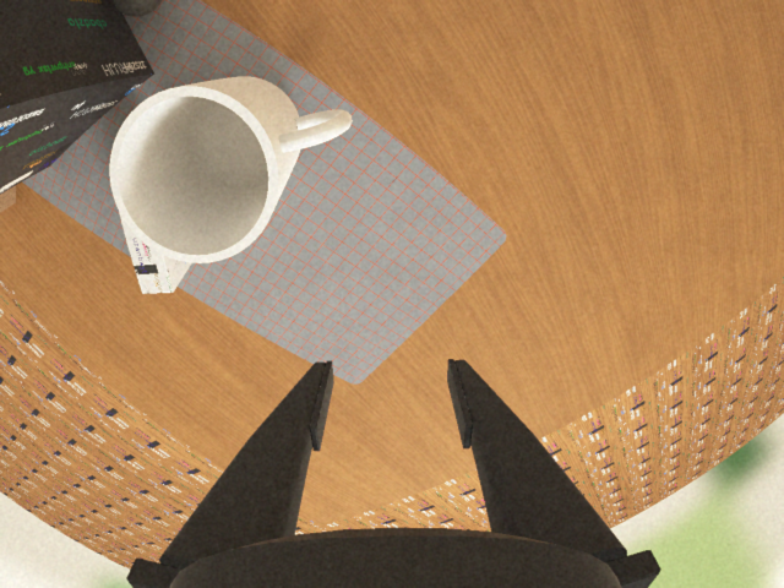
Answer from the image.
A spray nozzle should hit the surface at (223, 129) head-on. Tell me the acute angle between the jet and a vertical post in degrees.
0 degrees

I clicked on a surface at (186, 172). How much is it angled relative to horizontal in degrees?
89 degrees

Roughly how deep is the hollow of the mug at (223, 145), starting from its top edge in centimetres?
11 cm

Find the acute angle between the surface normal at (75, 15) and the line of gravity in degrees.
90 degrees

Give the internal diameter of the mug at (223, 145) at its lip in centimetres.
9 cm

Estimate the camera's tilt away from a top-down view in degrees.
33 degrees

